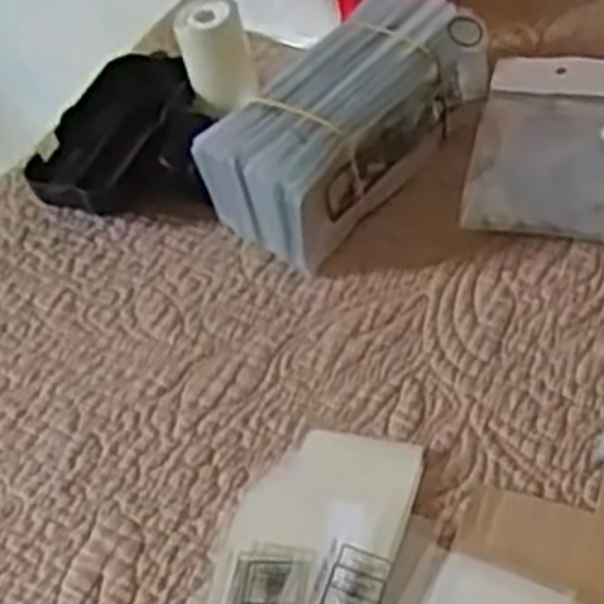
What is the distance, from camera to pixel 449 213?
1.672ft

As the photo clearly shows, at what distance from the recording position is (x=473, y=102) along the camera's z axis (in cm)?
55.0

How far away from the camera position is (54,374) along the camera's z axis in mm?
482

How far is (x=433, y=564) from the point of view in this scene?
37.8 cm

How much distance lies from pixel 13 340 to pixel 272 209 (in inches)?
5.24

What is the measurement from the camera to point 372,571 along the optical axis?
0.376 m

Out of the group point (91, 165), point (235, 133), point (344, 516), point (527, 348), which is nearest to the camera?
point (344, 516)

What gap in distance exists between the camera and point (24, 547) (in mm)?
420

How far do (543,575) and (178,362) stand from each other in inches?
7.42

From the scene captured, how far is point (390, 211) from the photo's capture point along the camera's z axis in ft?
1.695

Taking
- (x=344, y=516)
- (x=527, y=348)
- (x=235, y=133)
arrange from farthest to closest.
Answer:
(x=235, y=133) → (x=527, y=348) → (x=344, y=516)

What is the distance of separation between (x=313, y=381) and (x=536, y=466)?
104 millimetres

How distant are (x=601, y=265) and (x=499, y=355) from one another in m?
0.069

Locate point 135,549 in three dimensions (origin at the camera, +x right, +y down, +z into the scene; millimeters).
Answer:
(-63, 94, 410)

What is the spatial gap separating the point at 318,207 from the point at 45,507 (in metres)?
0.171

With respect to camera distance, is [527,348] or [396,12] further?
[396,12]

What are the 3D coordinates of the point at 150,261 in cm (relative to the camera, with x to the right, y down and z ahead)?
(-7.1, -1.9, 52.3)

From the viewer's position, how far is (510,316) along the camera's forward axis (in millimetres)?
459

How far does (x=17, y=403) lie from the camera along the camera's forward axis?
1.555 feet

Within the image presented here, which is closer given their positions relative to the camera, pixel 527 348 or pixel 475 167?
pixel 527 348

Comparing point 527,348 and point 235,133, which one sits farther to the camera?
point 235,133

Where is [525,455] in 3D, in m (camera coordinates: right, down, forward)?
(0.088, 0.060, 0.408)

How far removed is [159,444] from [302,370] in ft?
0.218
